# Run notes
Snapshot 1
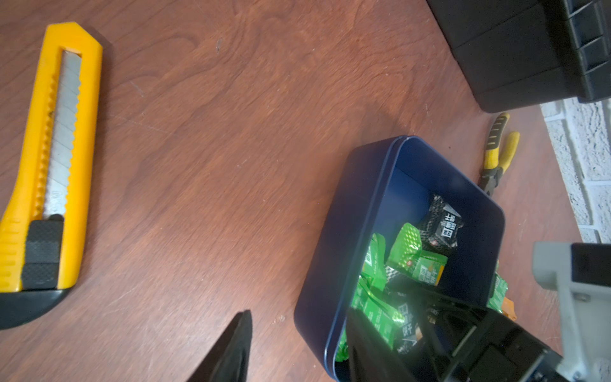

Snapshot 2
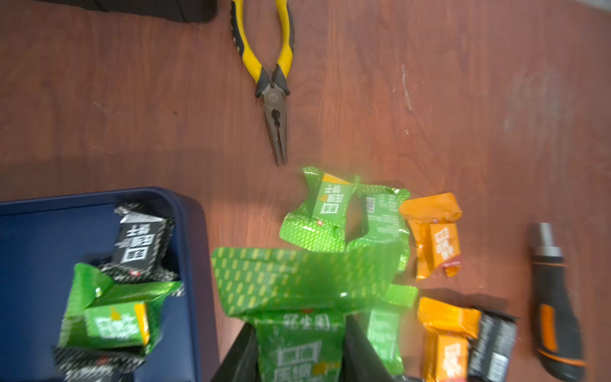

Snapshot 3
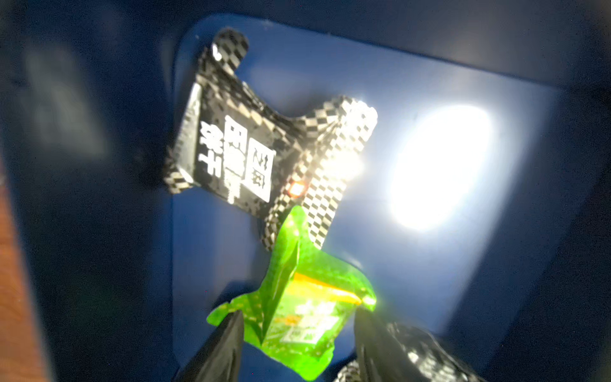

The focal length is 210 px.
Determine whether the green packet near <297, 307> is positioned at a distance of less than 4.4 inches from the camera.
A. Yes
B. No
A
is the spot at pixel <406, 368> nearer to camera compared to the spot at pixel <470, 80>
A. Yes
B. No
A
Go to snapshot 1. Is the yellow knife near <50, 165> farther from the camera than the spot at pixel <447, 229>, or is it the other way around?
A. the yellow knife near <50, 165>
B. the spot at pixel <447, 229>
B
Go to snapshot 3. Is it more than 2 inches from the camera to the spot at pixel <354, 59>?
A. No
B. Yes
B
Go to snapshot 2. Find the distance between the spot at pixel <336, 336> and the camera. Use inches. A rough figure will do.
3 inches
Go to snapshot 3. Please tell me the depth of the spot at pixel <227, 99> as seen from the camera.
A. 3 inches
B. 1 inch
A
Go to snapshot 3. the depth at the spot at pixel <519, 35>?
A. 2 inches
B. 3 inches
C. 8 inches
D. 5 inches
B
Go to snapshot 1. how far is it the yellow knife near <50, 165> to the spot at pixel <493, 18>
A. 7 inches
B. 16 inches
B
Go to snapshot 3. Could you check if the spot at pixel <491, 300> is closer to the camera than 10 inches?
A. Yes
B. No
A
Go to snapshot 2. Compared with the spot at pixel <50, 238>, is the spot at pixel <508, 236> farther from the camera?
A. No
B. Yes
B
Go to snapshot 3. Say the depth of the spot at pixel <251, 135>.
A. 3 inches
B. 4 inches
A
